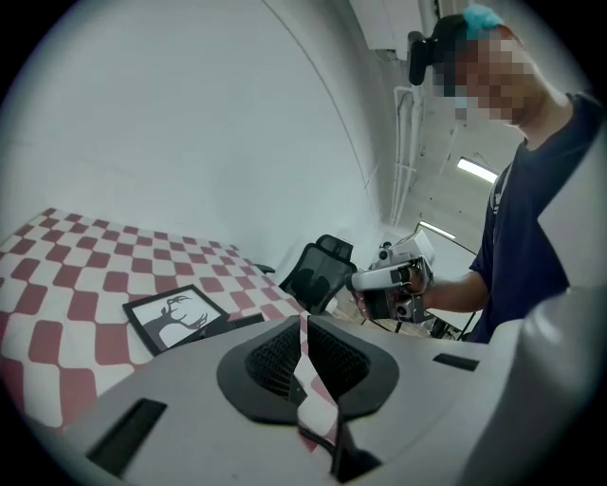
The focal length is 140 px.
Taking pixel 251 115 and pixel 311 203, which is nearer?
pixel 251 115

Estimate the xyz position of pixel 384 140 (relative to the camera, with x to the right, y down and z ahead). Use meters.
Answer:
(1.370, -1.752, 1.890)

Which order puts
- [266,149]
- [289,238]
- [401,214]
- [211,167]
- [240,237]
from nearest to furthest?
[211,167], [266,149], [240,237], [289,238], [401,214]

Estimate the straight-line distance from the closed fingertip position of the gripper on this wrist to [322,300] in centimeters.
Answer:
105.0

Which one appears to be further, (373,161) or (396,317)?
(373,161)

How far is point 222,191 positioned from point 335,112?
1.169 metres

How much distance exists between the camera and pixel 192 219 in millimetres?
618

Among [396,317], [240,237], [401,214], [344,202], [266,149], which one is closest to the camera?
[396,317]

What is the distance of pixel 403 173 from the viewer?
2.043 meters

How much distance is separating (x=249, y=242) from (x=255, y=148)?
0.608 meters

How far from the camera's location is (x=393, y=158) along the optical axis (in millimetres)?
2238

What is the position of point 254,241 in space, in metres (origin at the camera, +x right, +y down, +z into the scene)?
(-0.348, -0.020, 1.005)

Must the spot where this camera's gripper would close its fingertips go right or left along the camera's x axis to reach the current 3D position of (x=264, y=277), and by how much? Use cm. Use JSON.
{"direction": "left", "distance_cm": 19.0}

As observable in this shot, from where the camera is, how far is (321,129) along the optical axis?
98.3 centimetres

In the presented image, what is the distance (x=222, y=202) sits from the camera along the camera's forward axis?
709mm

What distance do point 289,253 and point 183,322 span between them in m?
1.178

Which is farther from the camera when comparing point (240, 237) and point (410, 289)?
point (240, 237)

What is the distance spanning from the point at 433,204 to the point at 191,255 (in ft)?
15.369

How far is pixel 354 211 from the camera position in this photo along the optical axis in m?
2.175

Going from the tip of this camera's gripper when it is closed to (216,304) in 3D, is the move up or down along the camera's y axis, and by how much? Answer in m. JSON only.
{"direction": "down", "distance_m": 0.108}

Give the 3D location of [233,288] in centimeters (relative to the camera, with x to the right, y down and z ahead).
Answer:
(-24.1, 15.3, 46.2)

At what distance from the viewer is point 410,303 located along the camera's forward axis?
19.1cm

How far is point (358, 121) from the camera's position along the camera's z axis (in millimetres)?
1245

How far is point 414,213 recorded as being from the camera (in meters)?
3.552

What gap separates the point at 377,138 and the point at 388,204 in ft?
7.621

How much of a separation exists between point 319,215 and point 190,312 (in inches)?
55.21

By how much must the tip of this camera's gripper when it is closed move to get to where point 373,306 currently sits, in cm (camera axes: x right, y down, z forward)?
(11.4, 5.4, 11.3)
